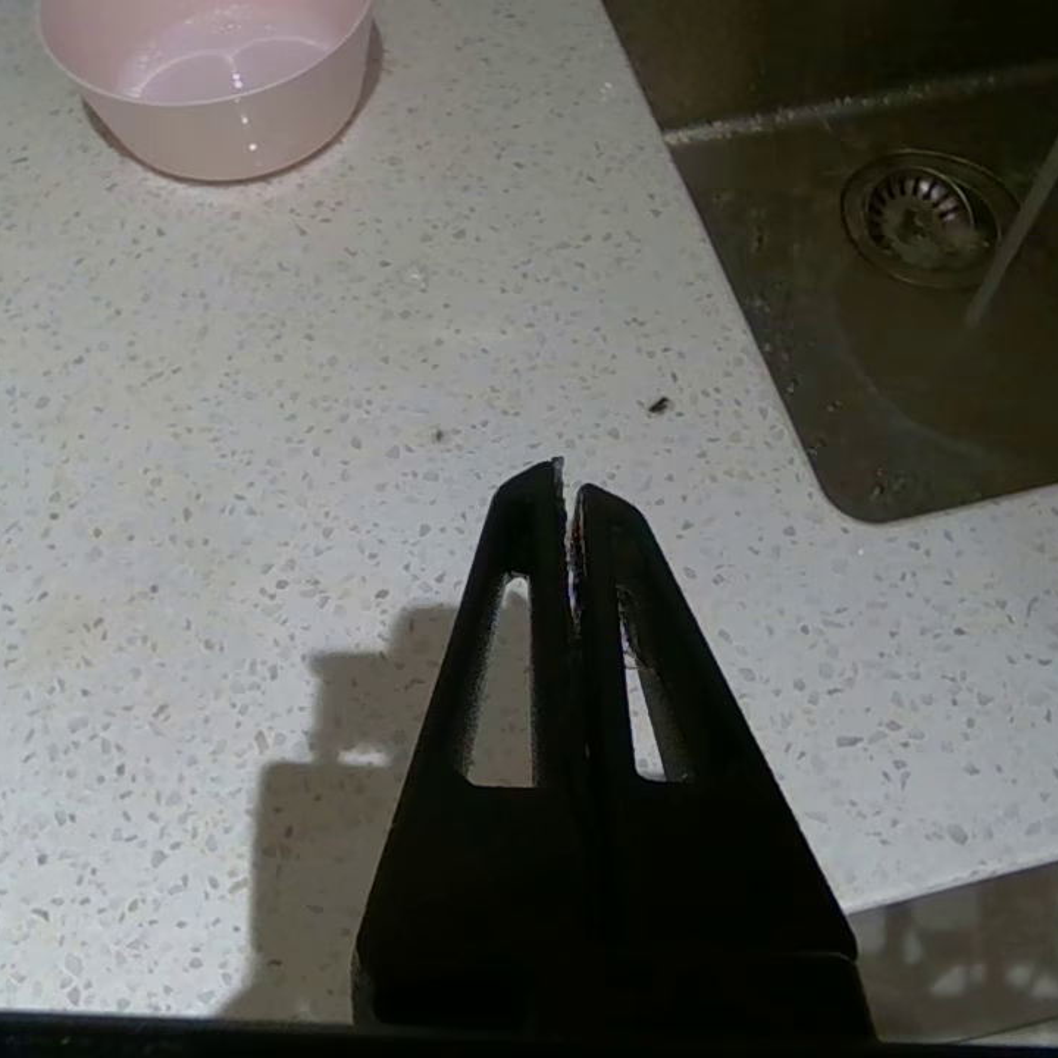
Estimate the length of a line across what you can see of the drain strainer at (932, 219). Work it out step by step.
Actual size ≈ 10.1 cm
Endpoints: (850, 181), (994, 248)
Apparent size = sqrt((994 - 850)^2 + (248 - 181)^2) = 159 px
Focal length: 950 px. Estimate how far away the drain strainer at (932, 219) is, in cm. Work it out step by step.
Distance = focal length * actual size / apparent size = 950 * 10.1 / 159 = 60.3 cm
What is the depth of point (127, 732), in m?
0.269
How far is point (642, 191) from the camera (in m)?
0.349
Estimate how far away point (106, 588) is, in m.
0.289
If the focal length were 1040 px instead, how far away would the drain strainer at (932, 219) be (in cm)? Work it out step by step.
Distance = focal length * actual size / apparent size = 1040 * 10.1 / 159 = 66.1 cm
